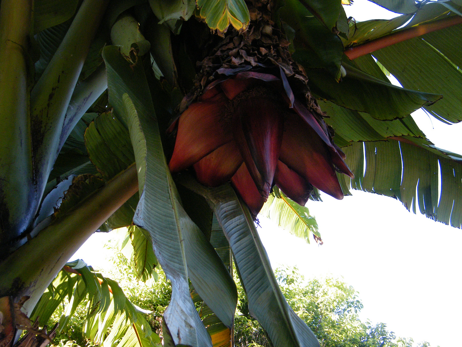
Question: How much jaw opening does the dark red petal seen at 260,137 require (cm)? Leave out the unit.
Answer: 10.6

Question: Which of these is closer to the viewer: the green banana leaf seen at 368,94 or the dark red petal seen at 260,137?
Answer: dark red petal

